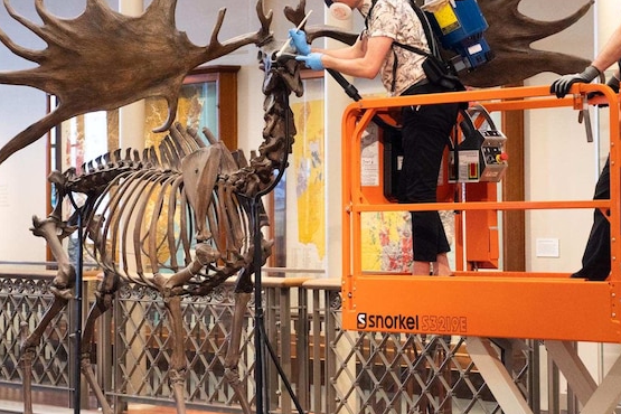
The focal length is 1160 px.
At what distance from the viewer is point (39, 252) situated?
14011 millimetres

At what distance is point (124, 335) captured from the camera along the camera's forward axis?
8.42 m

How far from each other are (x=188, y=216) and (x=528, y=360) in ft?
6.80

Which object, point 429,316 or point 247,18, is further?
point 247,18

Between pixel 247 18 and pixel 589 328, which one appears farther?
pixel 247 18

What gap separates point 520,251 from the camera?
31.9ft

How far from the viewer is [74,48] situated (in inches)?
254

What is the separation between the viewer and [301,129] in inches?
457

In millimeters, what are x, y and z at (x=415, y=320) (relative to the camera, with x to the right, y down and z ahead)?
(418, 451, 4608)

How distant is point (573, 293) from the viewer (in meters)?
4.20

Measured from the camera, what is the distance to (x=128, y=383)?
8485mm

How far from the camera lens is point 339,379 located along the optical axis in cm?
766

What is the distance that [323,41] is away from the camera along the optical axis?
37.9ft

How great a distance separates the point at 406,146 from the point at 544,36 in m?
1.45

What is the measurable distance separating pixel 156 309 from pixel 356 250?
4.38 meters

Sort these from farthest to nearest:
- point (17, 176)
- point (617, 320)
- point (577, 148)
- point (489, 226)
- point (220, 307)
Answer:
point (17, 176) → point (577, 148) → point (220, 307) → point (489, 226) → point (617, 320)

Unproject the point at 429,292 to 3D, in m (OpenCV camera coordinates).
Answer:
(0.47, 0.34, 4.58)

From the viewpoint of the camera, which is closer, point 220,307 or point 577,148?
point 220,307

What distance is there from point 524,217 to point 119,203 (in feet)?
13.3

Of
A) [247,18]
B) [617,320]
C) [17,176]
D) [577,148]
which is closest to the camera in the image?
[617,320]

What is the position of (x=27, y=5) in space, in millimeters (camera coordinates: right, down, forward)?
(-3432, -2453, 14230)

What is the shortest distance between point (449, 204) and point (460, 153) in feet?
1.99

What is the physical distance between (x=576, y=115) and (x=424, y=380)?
303 centimetres
